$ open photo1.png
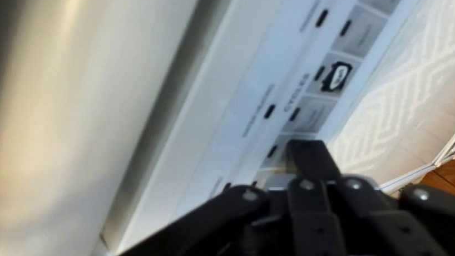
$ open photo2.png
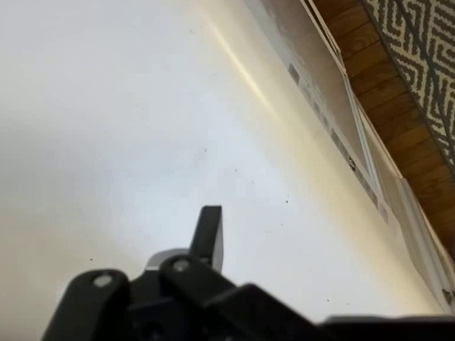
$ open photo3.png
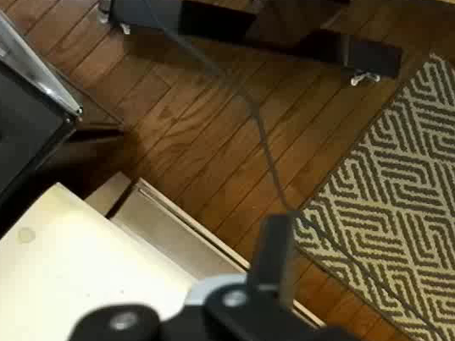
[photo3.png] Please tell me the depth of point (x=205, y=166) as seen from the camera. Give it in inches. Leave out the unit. 56.7
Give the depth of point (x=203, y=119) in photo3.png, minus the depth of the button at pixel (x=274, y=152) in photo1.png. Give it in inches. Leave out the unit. 49.9
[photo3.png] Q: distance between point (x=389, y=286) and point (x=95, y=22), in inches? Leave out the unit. 35.6
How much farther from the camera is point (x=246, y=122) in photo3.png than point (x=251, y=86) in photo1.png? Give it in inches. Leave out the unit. 51.4
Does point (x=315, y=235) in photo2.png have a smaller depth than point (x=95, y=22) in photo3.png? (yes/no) Yes
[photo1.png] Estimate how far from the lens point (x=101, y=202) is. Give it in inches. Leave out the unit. 4.1
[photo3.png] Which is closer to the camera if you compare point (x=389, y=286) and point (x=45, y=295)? point (x=45, y=295)
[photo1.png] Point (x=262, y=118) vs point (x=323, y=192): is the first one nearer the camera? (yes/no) No
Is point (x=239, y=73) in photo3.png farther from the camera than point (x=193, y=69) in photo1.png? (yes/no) Yes
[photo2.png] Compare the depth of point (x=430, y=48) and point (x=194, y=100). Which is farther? point (x=430, y=48)
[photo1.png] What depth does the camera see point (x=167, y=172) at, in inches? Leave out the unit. 5.3
